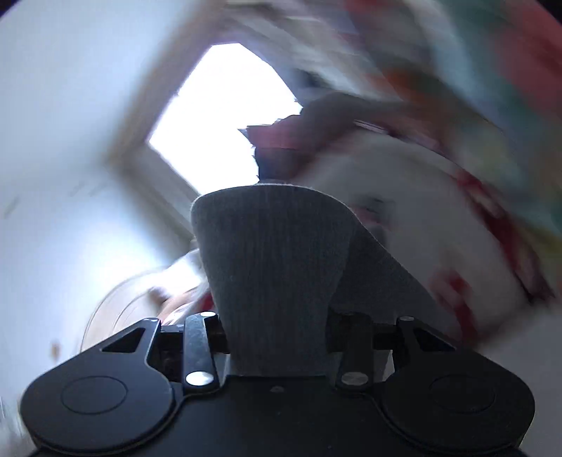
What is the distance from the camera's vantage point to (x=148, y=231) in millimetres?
2559

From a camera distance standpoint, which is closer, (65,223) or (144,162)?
(65,223)

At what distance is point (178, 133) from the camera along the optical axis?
2405 mm

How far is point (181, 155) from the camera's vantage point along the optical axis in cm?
252.4

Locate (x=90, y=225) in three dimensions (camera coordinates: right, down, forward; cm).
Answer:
(-180.6, -18.3, 208.5)

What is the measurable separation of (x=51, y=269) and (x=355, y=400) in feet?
8.091

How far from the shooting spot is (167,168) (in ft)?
8.546

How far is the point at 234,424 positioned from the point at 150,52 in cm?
232.5

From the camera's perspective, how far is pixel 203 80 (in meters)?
2.034

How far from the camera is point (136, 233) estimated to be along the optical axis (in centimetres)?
245.2

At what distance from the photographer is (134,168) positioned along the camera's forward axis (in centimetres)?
270.2

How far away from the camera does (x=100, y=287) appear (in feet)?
6.307

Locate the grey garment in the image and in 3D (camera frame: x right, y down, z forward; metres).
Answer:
[273, 264], at (-0.001, 0.007, 0.099)

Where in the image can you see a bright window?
(225, 116)

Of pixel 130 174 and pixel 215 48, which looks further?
pixel 130 174

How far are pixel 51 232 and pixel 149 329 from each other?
101.22 inches

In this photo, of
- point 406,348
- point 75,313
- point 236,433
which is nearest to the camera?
point 236,433

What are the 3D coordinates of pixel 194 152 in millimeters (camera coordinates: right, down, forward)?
(-839, -931, 2455)
